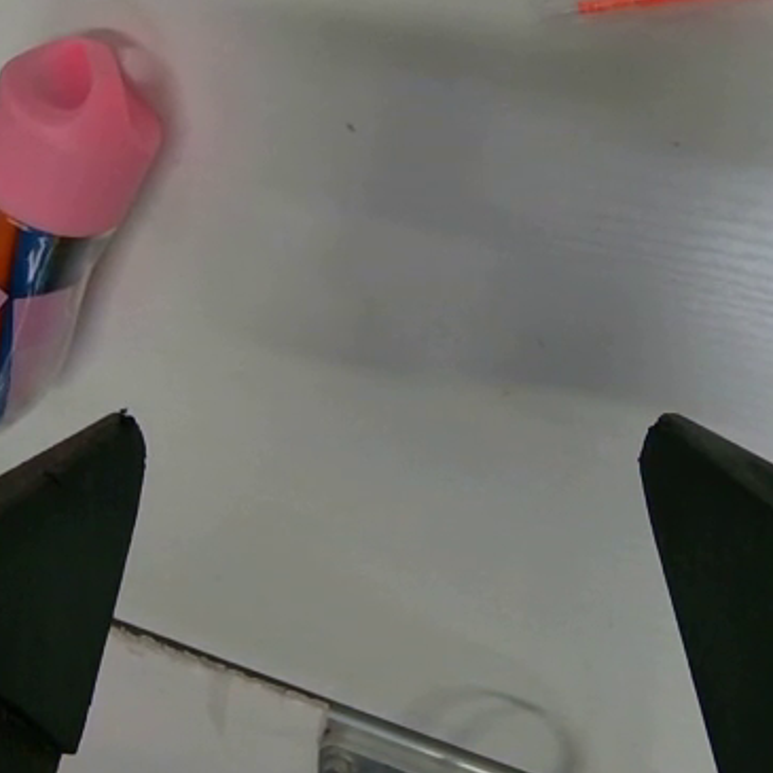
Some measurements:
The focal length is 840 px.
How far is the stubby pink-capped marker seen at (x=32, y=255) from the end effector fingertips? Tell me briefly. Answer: Approximately 12.6 cm.
